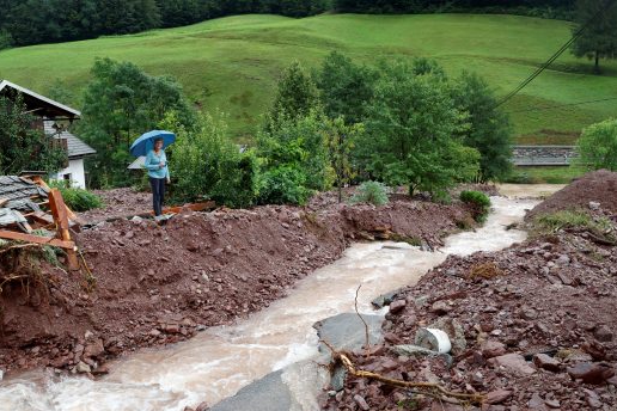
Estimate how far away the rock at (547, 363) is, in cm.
706.6
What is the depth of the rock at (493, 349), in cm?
775.0
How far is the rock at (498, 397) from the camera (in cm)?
660.9
